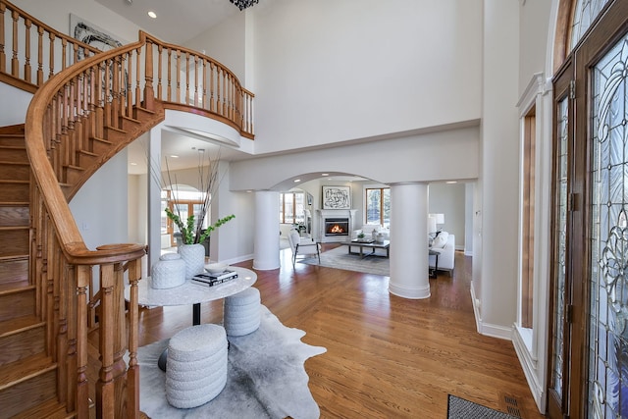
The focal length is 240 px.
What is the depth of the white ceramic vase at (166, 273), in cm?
197.0
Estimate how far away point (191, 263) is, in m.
2.240
